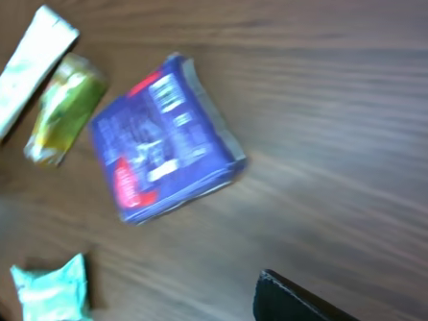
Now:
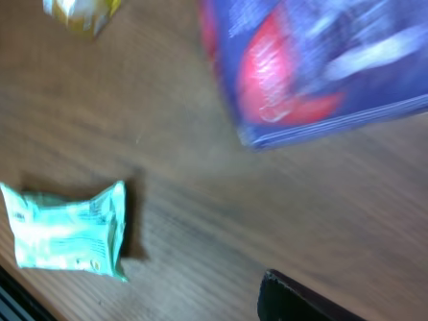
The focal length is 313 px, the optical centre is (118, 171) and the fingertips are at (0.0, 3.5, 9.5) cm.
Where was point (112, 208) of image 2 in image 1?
[75, 271]
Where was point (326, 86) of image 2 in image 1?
[149, 186]
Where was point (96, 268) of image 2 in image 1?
[71, 317]
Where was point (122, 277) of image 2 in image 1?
[87, 320]
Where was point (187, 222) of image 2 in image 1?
[125, 276]
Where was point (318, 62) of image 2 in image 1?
[143, 175]
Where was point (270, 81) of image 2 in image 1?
[126, 186]
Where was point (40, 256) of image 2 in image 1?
[38, 315]
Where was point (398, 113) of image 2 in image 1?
[183, 196]
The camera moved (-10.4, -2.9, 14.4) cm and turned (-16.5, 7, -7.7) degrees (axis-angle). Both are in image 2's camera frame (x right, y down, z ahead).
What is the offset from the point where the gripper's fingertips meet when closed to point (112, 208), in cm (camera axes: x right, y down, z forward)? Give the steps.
In image 1: (75, 271)
Lens distortion: small
Without the rotation = (75, 271) rotated by (16.5, -7, 7.7) degrees = (31, 170)
Shift in x = 31 - 112 = -81 px
Pixels from centre = 31 - 118 = -87 px
Depth = (focal length * move right - pixels from centre * move ahead) / shift = (313 * (-10.4) - (-87) * 14.4) / (-81) = (-3255.2 - (-1252.8)) / (-81) = -2002.4 / (-81) = 24.7 cm
Right of the camera = (x - centre x) * depth / focal length = (112 - 118) * 24.7 / 313 = -0.5 cm
Down from the camera = (y - centre y) * depth / focal length = (208 - 171) * 24.7 / 313 = 2.9 cm
From the fingertips = (right, down, depth) - fingertips = (-0.5, 2.9, 24.7) - (0.0, 3.5, 9.5) = (-0.5, -0.6, 15.2) cm
If I closed now, would that point be between the fingertips? no
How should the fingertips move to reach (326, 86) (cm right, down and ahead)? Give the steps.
In image 1: (149, 186)
Lens distortion: small
Without the rotation = (149, 186) rotated by (16.5, -7, 7.7) degrees = (115, 96)
Shift in x = 115 - 326 = -211 px
Pixels from centre = 115 - 118 = -3 px
Depth = (focal length * move right - pixels from centre * move ahead) / shift = (313 * (-10.4) - (-3) * 14.4) / (-211) = (-3255.2 - (-43.2)) / (-211) = -3212 / (-211) = 15.2 cm
Right of the camera = (x - centre x) * depth / focal length = (326 - 118) * 15.2 / 313 = 10.1 cm
Down from the camera = (y - centre y) * depth / focal length = (86 - 171) * 15.2 / 313 = -4.1 cm
From the fingertips = (right, down, depth) - fingertips = (10.1, -4.1, 15.2) - (0.0, 3.5, 9.5) = (10.1, -7.6, 5.7) cm
If I closed now, would that point be between the fingertips? no
